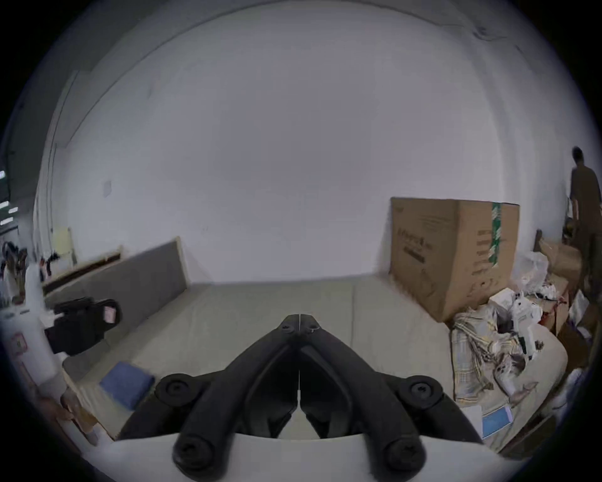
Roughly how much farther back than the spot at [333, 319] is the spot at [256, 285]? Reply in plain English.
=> Relative to the camera, the spot at [256, 285] is deeper than the spot at [333, 319] by 41.7 centimetres.
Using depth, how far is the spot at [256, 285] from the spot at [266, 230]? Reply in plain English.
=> The actual distance between the spot at [256, 285] and the spot at [266, 230] is close to 36.5 centimetres.
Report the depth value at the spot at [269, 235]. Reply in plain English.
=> In this image, the depth of the spot at [269, 235] is roughly 112.1 centimetres.
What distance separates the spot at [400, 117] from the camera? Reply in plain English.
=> The spot at [400, 117] sits 87.6 centimetres from the camera.
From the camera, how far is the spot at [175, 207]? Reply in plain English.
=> The photo places the spot at [175, 207] at a depth of 111.7 centimetres.
